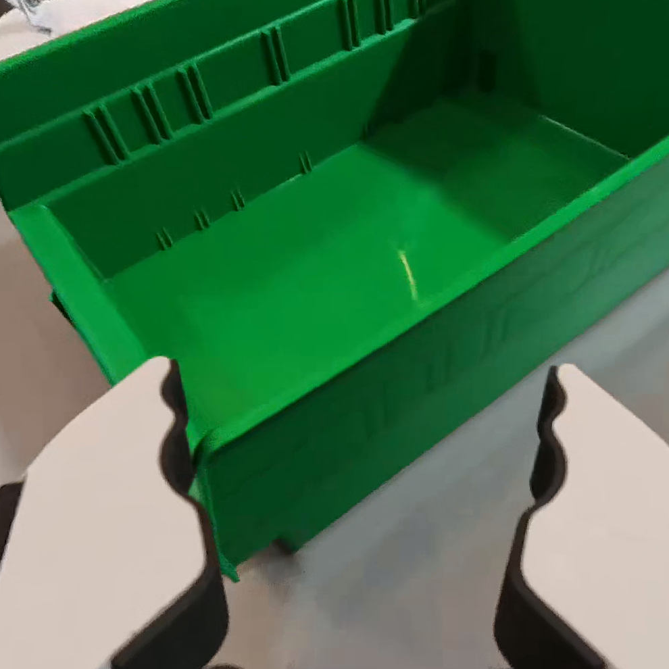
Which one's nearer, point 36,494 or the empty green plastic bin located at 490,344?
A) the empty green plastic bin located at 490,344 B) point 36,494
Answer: B) point 36,494
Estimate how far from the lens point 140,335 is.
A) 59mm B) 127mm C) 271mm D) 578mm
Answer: C) 271mm
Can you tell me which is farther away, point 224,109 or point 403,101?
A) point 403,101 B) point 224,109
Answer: A) point 403,101
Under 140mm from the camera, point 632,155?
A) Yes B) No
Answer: B) No
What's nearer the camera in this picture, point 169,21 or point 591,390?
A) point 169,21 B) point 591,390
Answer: B) point 591,390
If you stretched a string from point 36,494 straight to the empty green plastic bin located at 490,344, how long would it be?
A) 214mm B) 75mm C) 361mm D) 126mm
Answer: D) 126mm
